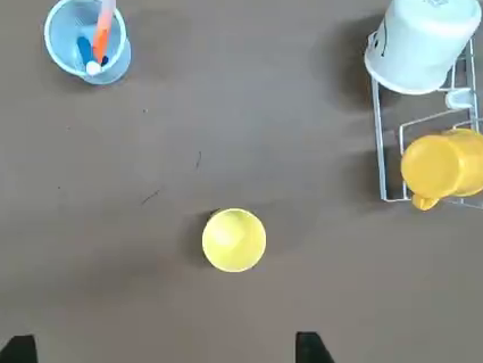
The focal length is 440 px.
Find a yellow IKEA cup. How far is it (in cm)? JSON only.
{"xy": [451, 163], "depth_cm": 43.5}
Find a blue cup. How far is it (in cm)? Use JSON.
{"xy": [73, 16], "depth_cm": 51.2}
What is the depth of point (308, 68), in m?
0.584
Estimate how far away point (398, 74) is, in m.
0.473
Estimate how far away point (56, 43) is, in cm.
49.6
